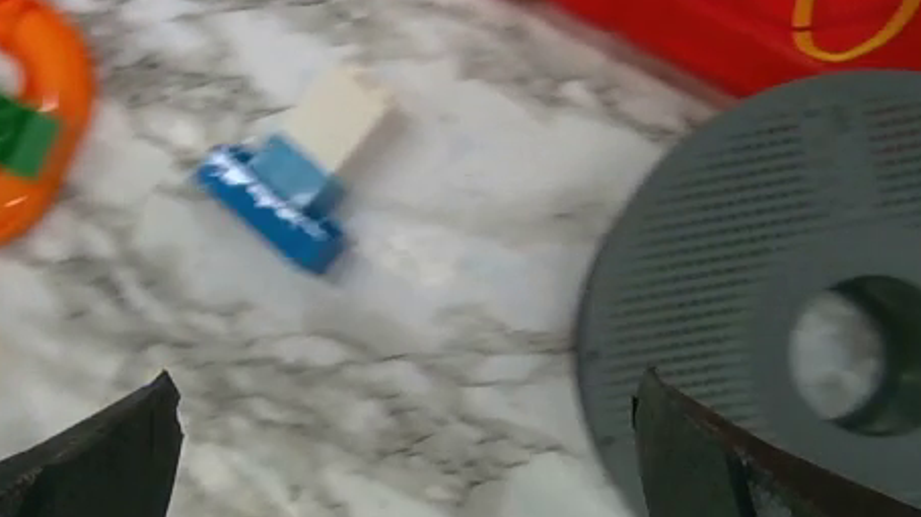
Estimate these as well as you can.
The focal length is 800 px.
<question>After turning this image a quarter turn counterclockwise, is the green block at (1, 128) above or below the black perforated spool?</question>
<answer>Below.</answer>
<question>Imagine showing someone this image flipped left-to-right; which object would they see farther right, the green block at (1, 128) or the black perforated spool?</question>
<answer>The green block.</answer>
